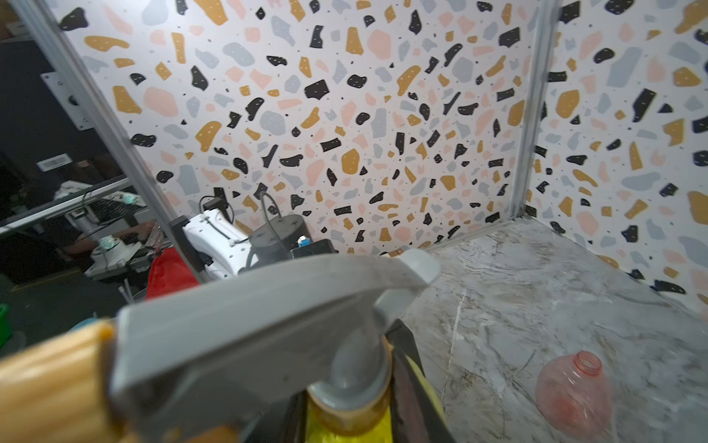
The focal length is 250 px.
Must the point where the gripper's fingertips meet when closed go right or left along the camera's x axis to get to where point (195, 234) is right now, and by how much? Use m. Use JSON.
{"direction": "left", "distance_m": 0.251}

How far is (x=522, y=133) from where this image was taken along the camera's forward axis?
0.743 metres

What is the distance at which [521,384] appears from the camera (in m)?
0.450

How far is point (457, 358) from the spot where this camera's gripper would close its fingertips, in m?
0.513

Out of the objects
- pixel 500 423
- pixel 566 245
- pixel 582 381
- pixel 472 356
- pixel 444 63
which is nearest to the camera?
pixel 582 381

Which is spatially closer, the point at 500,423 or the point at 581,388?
the point at 581,388

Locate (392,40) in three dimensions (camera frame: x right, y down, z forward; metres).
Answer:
(0.103, -0.394, 0.582)

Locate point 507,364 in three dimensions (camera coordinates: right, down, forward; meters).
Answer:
(0.306, 0.261, 0.479)

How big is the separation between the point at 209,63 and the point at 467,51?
1.988 feet

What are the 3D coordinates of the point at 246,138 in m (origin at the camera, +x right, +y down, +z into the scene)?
(-0.248, -0.183, 0.601)

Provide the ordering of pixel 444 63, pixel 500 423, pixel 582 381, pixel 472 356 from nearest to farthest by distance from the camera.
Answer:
1. pixel 582 381
2. pixel 500 423
3. pixel 472 356
4. pixel 444 63

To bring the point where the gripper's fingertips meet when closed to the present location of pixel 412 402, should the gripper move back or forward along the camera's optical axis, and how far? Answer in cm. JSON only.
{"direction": "back", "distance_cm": 2.8}

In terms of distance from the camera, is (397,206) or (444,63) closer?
(444,63)

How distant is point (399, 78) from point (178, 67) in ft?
1.618

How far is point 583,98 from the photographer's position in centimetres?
59.2

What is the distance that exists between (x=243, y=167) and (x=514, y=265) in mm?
750

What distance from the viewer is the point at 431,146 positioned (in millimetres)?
715

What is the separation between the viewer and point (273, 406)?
65 mm

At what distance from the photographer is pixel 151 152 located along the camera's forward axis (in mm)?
561

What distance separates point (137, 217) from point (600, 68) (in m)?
1.179

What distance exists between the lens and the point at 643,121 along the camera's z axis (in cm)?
50.2

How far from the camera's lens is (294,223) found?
0.259m

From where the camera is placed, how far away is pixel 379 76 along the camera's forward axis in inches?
23.99

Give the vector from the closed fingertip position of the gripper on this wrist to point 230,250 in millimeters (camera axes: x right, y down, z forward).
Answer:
(-172, -10, 264)

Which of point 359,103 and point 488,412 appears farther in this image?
point 359,103

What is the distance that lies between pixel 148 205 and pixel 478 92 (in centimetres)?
87.5

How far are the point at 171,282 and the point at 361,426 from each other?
0.857m
